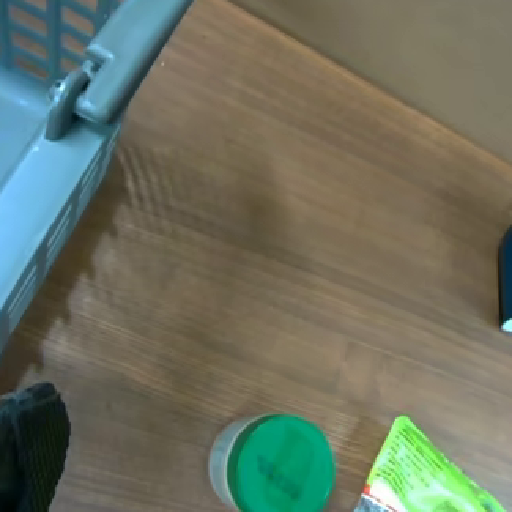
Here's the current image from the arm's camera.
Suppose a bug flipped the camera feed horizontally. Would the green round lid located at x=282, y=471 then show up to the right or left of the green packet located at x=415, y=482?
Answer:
right
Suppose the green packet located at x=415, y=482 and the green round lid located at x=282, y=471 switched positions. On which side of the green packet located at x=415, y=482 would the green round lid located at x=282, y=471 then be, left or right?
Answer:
right
